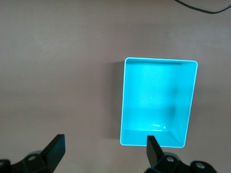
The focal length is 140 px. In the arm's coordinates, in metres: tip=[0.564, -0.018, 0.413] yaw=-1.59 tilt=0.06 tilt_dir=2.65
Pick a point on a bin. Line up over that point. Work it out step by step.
Bin: pixel (187, 104)
Where the gripper would land: (115, 84)
Error right in the image ≈ 0.262 m
Error up in the image ≈ -0.065 m
Image right, in the arm's axes = (cos(yaw), sin(yaw)) = (cos(-1.59), sin(-1.59)) = (-0.019, -1.000)
Image up, in the arm's axes = (-sin(yaw), cos(yaw)) = (1.000, -0.019)
Move = error right × image right + error up × image up = 0.262 × (-0.019, -1.000) + (-0.065) × (1.000, -0.019) = (-0.070, -0.261) m
Target = tip + move = (0.564, -0.018) + (-0.070, -0.261) = (0.494, -0.279) m
Length of the move = √((-0.070)² + (-0.261)²) = 0.270 m
Lined up before moving (within 0.02 m)? 0.270 ≥ 0.02, so no
